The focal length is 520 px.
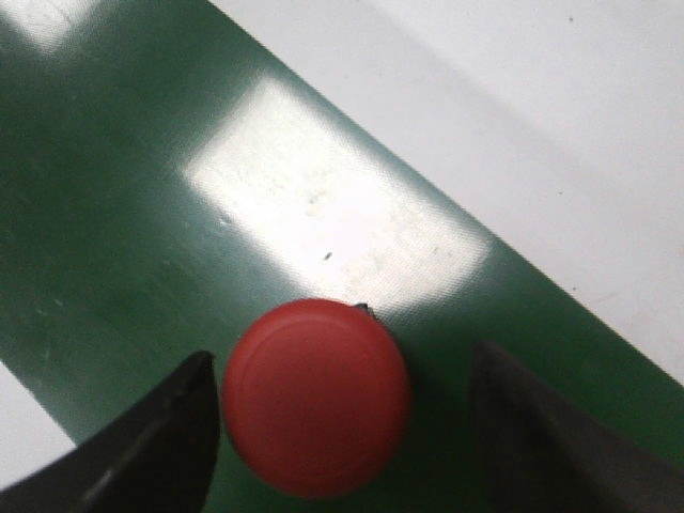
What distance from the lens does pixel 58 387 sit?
0.603 feet

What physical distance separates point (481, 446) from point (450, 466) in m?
0.068

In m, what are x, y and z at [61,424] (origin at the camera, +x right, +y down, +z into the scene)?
(-0.095, 0.062, 0.181)

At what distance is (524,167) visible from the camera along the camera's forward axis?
258 millimetres

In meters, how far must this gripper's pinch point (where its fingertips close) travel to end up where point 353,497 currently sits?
0.073

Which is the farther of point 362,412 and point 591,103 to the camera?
point 591,103

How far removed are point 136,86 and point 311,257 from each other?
96mm

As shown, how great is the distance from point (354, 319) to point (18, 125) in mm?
170

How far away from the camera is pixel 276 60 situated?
0.199m

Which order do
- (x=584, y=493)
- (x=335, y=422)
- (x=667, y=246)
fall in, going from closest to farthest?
(x=584, y=493) → (x=335, y=422) → (x=667, y=246)

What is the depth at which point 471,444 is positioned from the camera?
0.170m

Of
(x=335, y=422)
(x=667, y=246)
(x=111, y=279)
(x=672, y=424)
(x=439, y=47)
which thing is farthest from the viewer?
(x=439, y=47)

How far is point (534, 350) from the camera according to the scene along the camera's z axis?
0.567 ft

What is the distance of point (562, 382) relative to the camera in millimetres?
170

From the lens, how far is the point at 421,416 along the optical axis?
172mm

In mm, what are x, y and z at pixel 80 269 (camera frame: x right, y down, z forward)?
(-93, 9, 191)

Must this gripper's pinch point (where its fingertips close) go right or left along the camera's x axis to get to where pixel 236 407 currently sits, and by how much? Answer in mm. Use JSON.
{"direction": "left", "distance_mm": 24}

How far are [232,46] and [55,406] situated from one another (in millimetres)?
145

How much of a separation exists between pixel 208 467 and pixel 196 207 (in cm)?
10.7

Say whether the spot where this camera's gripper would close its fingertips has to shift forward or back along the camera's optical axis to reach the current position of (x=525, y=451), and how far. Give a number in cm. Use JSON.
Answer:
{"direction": "back", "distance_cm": 3.0}

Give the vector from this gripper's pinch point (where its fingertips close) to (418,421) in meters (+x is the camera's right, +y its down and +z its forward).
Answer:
(0.023, 0.026, 0.056)

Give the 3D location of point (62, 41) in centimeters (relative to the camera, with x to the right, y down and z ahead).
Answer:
(-10.9, -8.1, 21.1)

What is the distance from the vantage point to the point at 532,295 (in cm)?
17.6

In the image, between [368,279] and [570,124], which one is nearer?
[368,279]

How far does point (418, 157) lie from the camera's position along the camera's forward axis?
263 mm

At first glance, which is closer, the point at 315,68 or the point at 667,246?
the point at 667,246
